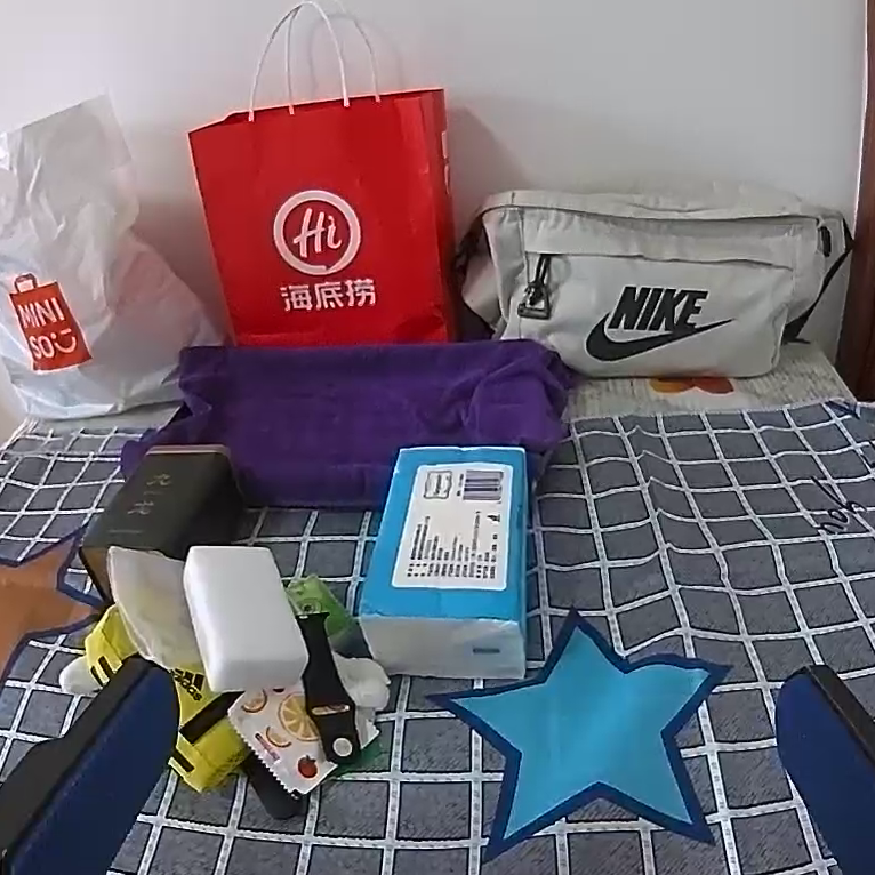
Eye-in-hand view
**Question:** Is it wrong to say that the blue star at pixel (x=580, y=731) sits left of the white sponge block at pixel (x=250, y=643) from the camera's point of view?
**Answer:** Yes

**Question:** If the blue star were exchanged with the blue tissue pack, would the blue star have to travel rightward in the camera's view?
**Answer:** No

**Question:** Turn the picture a full 360 degrees. Is the blue tissue pack now to the left or right of the white sponge block at pixel (x=250, y=643)?
**Answer:** Right

